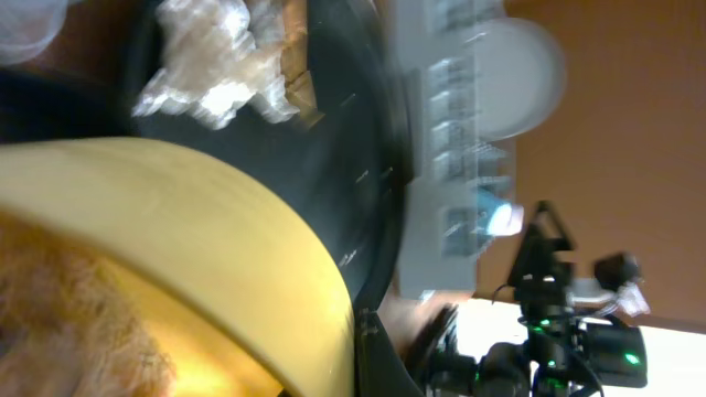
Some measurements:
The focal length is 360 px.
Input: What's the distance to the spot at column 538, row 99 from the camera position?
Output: It's roughly 56.5 centimetres from the lens.
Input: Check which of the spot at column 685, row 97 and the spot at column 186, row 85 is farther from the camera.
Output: The more distant is the spot at column 685, row 97.
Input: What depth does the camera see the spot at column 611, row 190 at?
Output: I'd say 82.7 centimetres.
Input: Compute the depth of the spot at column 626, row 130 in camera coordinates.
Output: The camera is 80.1 centimetres from the spot at column 626, row 130.
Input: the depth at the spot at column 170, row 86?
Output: Around 18.7 centimetres.
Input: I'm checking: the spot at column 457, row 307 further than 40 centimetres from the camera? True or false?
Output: true
